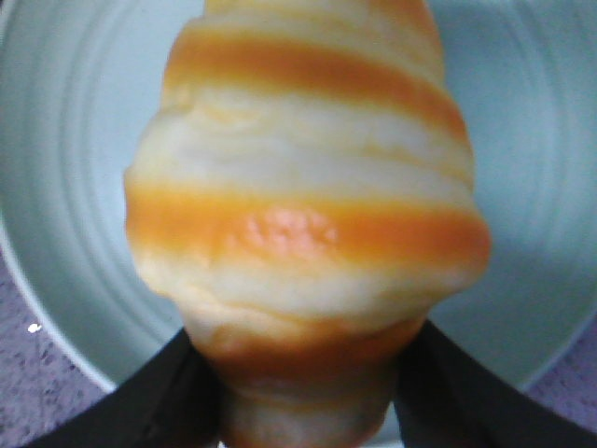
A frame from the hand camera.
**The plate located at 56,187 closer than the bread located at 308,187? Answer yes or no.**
No

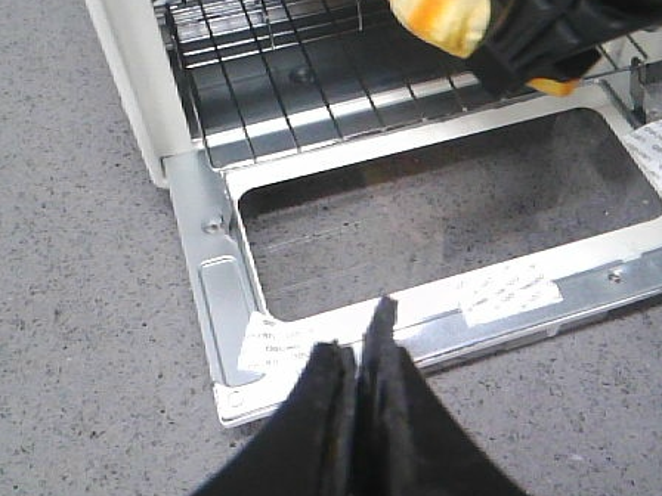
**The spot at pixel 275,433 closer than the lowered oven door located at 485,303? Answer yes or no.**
Yes

